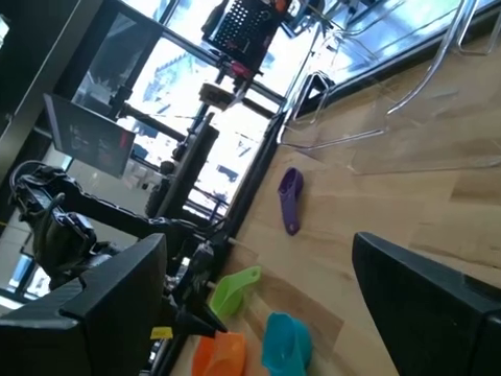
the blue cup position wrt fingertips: 5.7 cm right / 21.1 cm down / 16.7 cm forward
